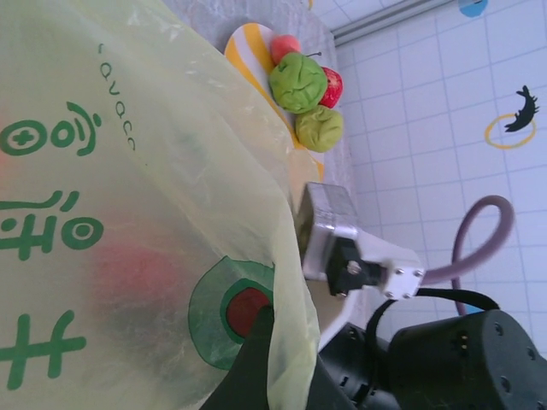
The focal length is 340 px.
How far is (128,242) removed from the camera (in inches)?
7.67

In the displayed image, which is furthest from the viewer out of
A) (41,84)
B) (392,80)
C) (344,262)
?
(392,80)

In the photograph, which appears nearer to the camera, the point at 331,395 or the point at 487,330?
the point at 331,395

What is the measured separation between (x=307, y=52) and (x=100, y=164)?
0.492 metres

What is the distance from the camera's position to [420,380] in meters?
0.174

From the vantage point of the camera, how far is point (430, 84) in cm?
69.3

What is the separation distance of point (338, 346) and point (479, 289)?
62.3 cm

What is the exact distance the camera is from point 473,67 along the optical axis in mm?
654

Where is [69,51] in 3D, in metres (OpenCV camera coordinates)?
(-0.117, -0.089, 0.190)

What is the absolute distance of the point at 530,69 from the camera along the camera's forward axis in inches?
24.04

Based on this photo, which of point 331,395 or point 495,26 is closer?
point 331,395

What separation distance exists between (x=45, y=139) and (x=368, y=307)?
0.667m

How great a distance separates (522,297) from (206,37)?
0.725 meters

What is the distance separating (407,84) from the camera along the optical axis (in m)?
0.715

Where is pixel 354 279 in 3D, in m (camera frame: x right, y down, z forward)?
(0.037, 0.033, 0.151)

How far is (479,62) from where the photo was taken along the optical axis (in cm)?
64.8

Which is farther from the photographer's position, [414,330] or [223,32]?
[223,32]

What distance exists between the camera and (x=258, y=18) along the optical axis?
0.456m

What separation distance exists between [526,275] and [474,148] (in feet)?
0.871

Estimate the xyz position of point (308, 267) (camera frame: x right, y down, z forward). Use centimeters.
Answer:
(1.7, 2.9, 15.7)

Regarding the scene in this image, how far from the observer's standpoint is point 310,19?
0.621 metres

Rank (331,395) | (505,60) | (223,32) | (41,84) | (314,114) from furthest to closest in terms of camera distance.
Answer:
(505,60)
(314,114)
(223,32)
(41,84)
(331,395)

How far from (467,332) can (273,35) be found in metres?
0.432
